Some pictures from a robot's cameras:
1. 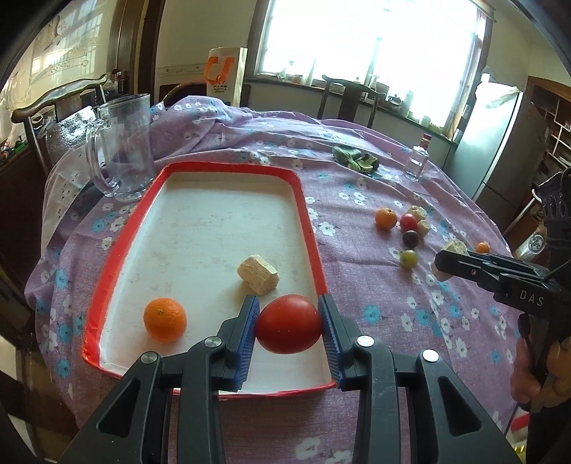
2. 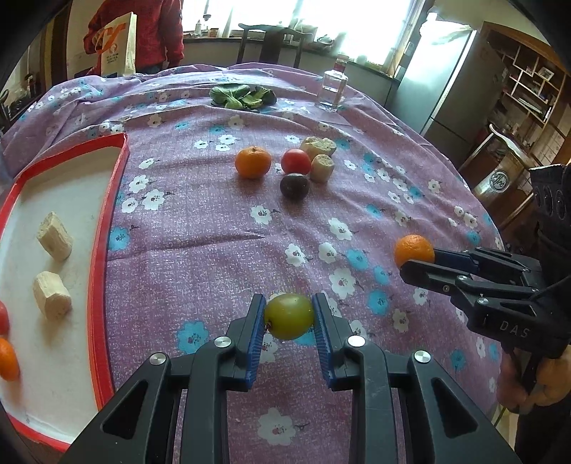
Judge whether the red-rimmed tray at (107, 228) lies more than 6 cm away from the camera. yes
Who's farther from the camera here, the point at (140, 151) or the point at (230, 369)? point at (140, 151)
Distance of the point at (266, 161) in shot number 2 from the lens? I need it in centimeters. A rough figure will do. 21
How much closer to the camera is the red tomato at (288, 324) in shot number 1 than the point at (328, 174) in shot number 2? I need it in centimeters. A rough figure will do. 13
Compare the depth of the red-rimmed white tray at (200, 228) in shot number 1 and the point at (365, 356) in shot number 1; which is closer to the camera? point at (365, 356) in shot number 1
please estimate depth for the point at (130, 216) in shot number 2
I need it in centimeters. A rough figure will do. 16
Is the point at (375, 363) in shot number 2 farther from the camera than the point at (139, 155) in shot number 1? no
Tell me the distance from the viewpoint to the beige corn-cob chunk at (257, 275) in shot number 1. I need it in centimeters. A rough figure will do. 19
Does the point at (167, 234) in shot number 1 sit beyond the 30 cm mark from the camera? no
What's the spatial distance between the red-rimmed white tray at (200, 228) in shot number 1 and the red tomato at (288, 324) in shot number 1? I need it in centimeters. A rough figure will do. 19
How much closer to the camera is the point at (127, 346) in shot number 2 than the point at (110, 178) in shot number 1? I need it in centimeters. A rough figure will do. 13
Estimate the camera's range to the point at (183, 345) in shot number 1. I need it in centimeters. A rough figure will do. 15
